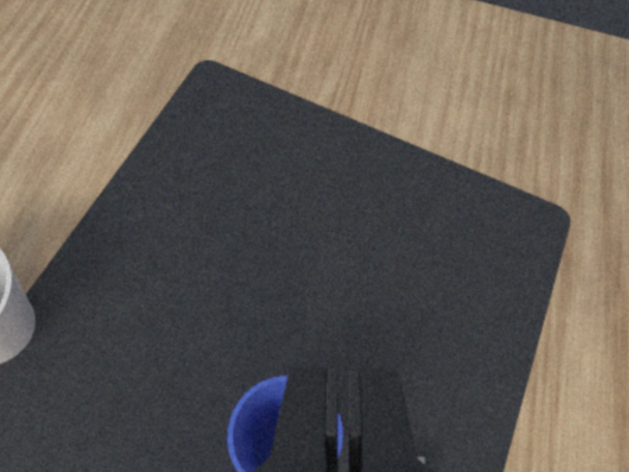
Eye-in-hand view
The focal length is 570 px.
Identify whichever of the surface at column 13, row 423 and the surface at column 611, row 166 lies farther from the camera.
the surface at column 611, row 166

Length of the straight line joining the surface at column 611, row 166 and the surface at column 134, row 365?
50.2 centimeters

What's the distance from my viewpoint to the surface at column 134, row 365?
46.4 centimeters

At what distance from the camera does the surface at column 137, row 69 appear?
59.4 centimeters

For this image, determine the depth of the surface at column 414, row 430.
45.8 centimeters

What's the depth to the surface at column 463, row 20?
66.3 centimeters

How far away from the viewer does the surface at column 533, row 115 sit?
61.0 centimeters

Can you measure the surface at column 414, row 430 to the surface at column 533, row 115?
35.9 centimeters

